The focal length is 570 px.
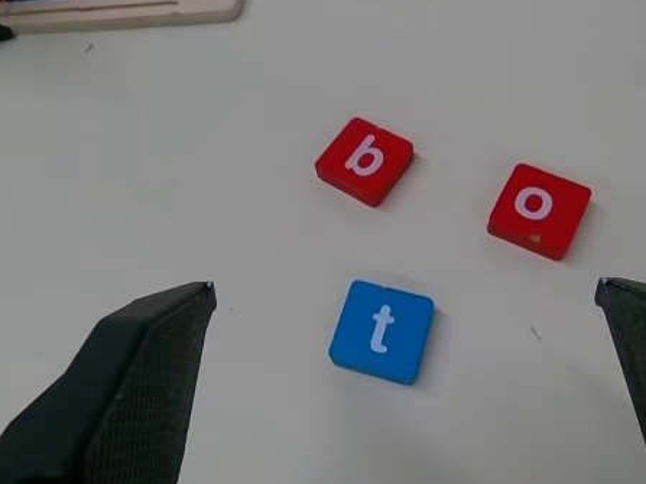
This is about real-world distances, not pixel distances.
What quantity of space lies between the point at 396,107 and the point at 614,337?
0.529ft

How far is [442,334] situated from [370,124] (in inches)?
3.59

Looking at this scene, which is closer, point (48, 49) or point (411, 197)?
point (411, 197)

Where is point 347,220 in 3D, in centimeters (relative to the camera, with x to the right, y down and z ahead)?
(1.0, -0.8, 22.3)

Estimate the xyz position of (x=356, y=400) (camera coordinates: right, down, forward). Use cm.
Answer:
(1.1, 5.3, 18.8)

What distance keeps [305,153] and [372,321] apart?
0.269 feet

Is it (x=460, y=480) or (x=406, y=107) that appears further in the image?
(x=406, y=107)

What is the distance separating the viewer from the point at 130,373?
6.8cm

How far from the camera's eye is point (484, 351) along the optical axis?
18.9 centimetres

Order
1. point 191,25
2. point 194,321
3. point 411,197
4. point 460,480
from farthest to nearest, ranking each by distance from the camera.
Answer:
point 191,25, point 411,197, point 460,480, point 194,321

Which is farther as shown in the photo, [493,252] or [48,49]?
[48,49]

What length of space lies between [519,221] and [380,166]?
2.24 inches

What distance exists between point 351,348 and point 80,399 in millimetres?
134

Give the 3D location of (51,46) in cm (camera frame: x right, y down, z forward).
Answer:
(-13.7, -9.9, 29.3)

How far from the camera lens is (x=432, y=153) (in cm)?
22.8

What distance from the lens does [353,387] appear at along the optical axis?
0.19 metres

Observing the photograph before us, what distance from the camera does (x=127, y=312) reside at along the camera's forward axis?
0.269 feet

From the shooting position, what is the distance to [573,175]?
0.21 metres

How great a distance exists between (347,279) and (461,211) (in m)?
0.05

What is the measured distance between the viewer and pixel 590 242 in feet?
0.66

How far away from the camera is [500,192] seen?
0.22 m

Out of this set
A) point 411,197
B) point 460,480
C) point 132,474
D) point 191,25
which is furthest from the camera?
point 191,25

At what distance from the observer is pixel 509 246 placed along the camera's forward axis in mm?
207
